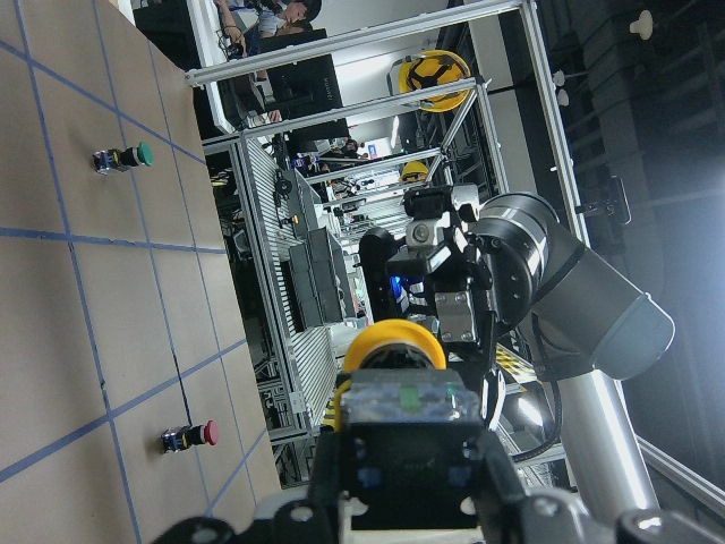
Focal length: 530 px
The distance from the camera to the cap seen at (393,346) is 0.184 m.
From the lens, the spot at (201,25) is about 2.098 m away.
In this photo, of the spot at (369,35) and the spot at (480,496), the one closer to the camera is the spot at (480,496).
